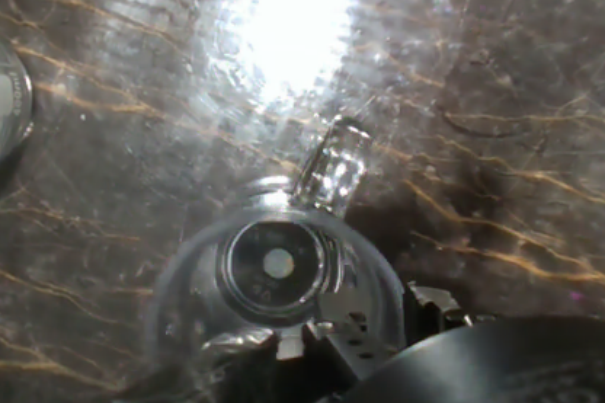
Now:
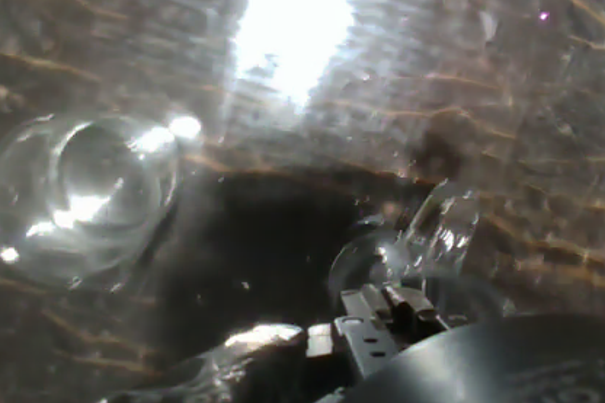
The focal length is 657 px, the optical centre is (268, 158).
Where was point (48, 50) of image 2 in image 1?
out of view
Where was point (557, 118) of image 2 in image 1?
[496, 65]
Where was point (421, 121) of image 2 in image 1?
[332, 59]
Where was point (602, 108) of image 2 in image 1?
[551, 56]
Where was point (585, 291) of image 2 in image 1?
[519, 284]
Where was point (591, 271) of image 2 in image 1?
[527, 259]
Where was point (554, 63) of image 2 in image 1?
out of view
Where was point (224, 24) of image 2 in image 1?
out of view
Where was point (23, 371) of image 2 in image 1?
out of view
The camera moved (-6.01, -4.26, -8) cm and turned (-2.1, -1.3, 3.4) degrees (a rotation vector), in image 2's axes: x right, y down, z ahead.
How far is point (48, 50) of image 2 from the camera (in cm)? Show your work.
In image 1: out of view, so can't triangulate
Depth ~ 41.7 cm
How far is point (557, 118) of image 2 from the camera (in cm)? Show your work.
In image 1: (496, 65)
Lens distortion: small
With the camera's turn undone = (496, 65) rotated by (2.1, 1.3, -3.4) degrees = (508, 25)
Shift in y = 25 - 118 = -93 px
Pixels from centre = 25 - 158 = -133 px
Depth = (focal length * move down - pixels from centre * move ahead) / shift = (657 * (-4.26) - (-133) * (-8)) / (-93) = (-2798.82 - 1064) / (-93) = -3862.82 / (-93) = 41.5 cm
